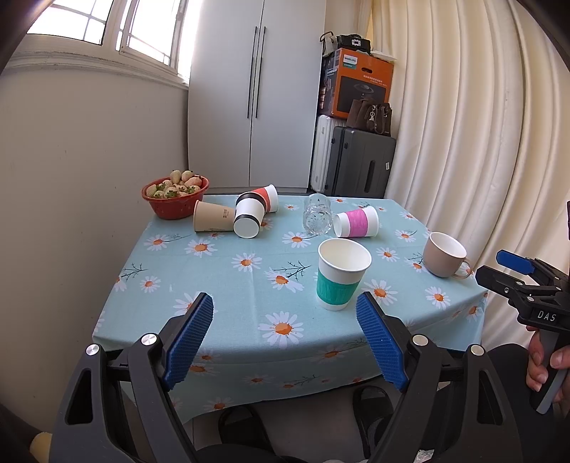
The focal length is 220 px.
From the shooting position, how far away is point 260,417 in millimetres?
462

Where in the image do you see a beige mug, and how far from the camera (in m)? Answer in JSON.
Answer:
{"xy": [444, 255], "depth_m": 0.360}

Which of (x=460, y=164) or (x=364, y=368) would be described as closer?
(x=364, y=368)

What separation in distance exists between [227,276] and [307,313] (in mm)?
150

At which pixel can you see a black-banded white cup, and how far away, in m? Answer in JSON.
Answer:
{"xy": [249, 214], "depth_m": 0.447}

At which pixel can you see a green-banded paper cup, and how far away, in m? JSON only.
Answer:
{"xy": [341, 273], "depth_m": 0.270}

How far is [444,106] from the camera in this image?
0.800m

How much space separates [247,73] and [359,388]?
1.922 m

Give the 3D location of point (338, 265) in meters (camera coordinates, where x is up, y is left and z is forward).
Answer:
(-0.041, -0.078, 0.319)

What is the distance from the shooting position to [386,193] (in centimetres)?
142.1

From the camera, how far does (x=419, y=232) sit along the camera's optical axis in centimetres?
56.9

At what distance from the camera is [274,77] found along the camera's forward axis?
4.399ft

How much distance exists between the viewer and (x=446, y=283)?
38.0 centimetres

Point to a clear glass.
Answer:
[317, 214]

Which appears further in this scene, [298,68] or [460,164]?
[298,68]

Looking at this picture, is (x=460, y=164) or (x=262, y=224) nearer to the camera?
(x=262, y=224)

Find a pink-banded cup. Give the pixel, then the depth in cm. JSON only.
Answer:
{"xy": [356, 222], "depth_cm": 47.2}

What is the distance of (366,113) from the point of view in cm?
118.3

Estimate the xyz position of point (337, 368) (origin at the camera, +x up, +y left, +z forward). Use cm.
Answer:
(-23.2, -9.1, 33.6)

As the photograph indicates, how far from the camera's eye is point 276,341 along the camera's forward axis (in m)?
0.266

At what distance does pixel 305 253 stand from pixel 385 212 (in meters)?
0.374

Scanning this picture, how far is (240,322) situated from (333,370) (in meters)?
0.197

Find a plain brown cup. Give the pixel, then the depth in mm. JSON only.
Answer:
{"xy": [212, 216], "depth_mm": 444}
